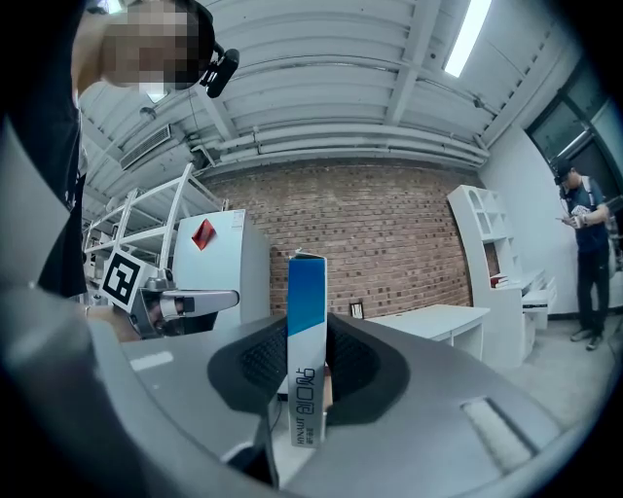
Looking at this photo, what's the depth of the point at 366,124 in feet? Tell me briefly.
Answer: Around 5.1 ft.
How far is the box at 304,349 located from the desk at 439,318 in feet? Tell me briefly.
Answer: 3.9 ft
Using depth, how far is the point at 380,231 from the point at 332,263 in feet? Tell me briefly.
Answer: About 1.9 ft.
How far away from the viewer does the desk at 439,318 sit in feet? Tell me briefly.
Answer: Close to 2.5 ft.
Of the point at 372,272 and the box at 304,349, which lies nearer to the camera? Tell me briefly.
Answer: The box at 304,349.
